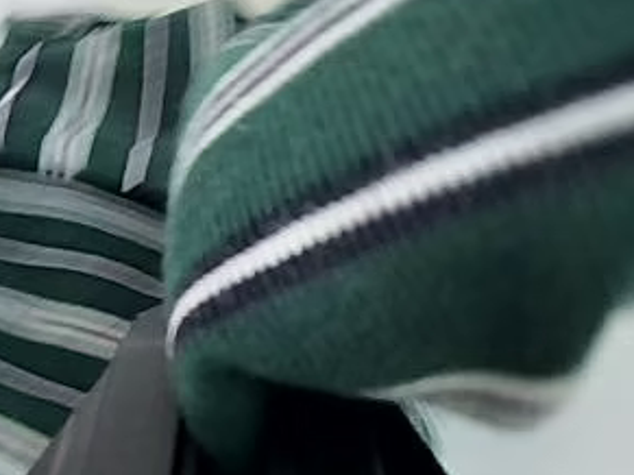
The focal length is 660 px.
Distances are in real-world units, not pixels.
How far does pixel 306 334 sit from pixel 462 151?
0.067 feet

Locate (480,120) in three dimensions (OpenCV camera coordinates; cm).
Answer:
(1.3, -0.9, 5.6)

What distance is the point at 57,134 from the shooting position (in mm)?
173

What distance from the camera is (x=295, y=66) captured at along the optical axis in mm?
64

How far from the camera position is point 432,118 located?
0.056 m

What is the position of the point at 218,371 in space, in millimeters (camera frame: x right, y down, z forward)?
(-9, 12, 58)

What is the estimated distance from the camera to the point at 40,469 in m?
0.054

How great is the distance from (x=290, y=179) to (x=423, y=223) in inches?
0.47

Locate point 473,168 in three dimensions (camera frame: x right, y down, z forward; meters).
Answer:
(0.013, -0.006, 0.055)

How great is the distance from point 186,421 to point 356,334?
0.056 ft

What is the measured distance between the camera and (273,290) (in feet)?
0.188

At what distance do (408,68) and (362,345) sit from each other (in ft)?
0.080

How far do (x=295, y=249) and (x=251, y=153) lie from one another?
0.033 ft

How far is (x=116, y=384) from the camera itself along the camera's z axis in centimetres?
5.8

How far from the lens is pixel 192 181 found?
0.065 metres

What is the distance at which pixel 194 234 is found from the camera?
6.1cm

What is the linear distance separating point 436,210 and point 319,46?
0.020 m

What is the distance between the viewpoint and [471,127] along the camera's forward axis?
5.6 cm
